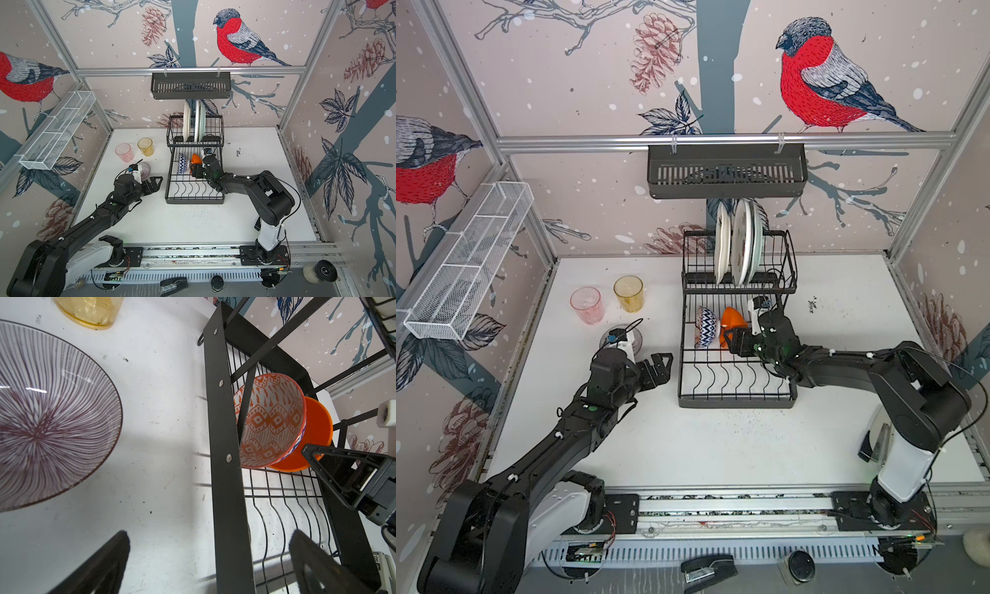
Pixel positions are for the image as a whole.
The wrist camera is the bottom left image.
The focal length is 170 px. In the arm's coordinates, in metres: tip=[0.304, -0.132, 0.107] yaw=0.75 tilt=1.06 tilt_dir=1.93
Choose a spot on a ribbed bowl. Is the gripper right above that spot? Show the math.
Ribbed bowl: pixel (36, 413)
Going straight down, the gripper lands at: (151, 536)
Gap right in the image: about -0.114 m
Gap up in the image: about 0.089 m
Image right, in the arm's axes = (cos(yaw), sin(yaw)) = (cos(0.75), sin(0.75)) = (0.732, 0.682)
Image up, in the arm's axes = (-sin(yaw), cos(yaw)) = (-0.682, 0.732)
Move = gap right * image right + gap up * image up = -0.114 * (0.732, 0.682) + 0.089 * (-0.682, 0.732) = (-0.144, -0.013) m
Goal = tip + move = (0.304, -0.132) + (-0.144, -0.013) = (0.160, -0.145) m
Length of the move = sqrt((-0.144)^2 + (-0.013)^2) = 0.145 m
Lined up (within 0.02 m)? 0.145 >= 0.02, so no
